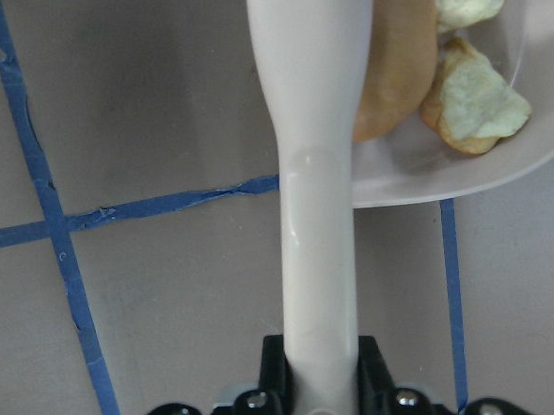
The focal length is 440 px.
- What's the distance from my viewpoint to the spot at pixel 159,271 in inches? Digits only.
= 10.4
- How far from the spot at pixel 87,302 is the spot at pixel 324,308 in inches? Digits only.
= 7.0
- depth of the spot at pixel 236,375
Use inches. Digits only.
= 11.5
- Can you measure the spot at pixel 132,412 to the spot at pixel 236,375 in inches? Digits only.
= 2.7
